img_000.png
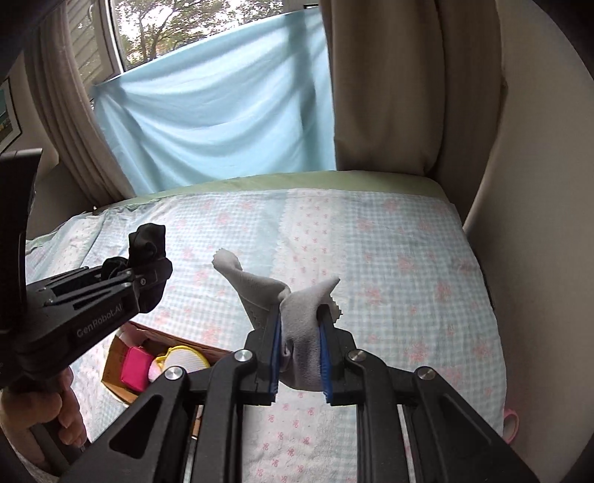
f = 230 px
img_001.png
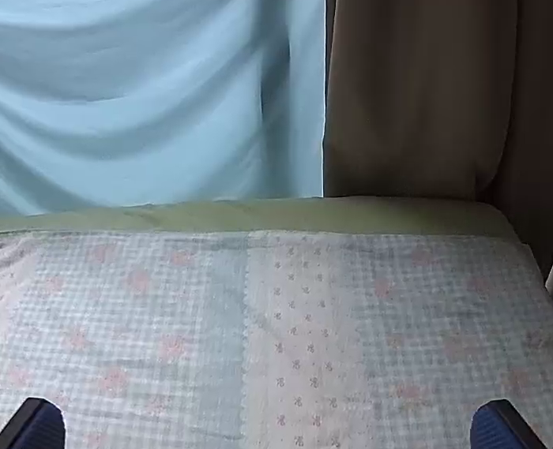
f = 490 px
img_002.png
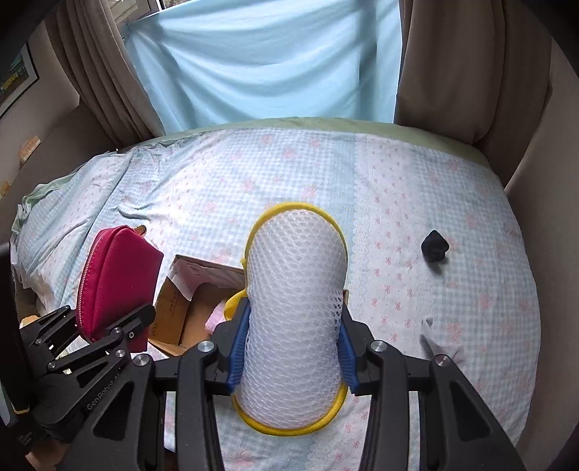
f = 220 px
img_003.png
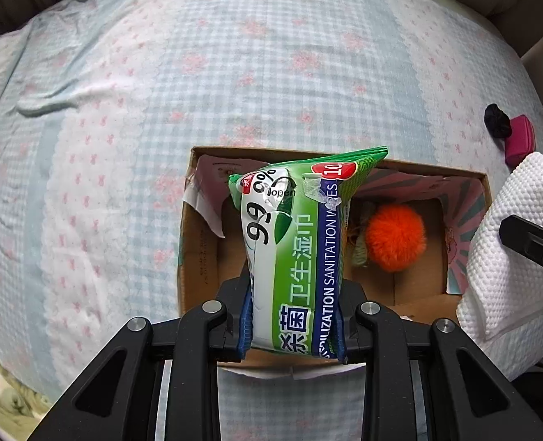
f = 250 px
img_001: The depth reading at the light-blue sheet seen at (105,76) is 1.083 meters.
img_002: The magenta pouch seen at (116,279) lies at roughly 0.131 meters from the camera.
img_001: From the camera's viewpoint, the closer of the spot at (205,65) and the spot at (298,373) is the spot at (298,373).
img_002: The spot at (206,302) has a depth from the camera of 0.430 meters.
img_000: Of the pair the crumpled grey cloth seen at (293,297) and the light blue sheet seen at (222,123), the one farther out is the light blue sheet.
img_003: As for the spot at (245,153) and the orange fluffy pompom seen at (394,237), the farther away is the orange fluffy pompom seen at (394,237).
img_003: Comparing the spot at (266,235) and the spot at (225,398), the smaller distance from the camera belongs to the spot at (266,235).
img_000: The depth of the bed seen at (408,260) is 0.510 meters.
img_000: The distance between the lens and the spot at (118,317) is 0.085 meters.
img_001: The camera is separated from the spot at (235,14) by 1.012 meters.
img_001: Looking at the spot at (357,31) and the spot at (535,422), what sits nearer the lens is the spot at (535,422).
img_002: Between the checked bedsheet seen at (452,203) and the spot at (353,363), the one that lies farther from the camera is the checked bedsheet seen at (452,203).
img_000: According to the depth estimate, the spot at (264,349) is 0.086 meters from the camera.
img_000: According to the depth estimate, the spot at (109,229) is 0.823 meters from the camera.
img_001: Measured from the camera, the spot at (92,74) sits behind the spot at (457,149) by 0.152 meters.
